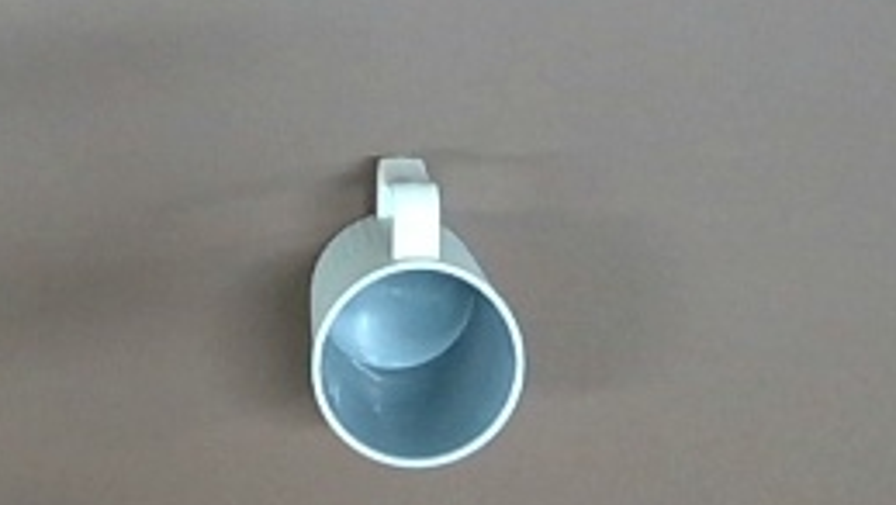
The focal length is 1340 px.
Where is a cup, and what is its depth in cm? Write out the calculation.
Pixel: (416, 340)
Opposite edges: (340, 233), (469, 450)
Apparent span = sqrt((469 - 340)^2 + (450 - 233)^2) = 252 px
True span: about 10.9 cm
Distance = focal length * true span / apparent span = 1340 * 10.9 / 252 = 58.0 cm
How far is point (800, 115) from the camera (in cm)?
58.9
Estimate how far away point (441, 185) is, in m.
0.596
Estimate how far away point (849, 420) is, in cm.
61.6
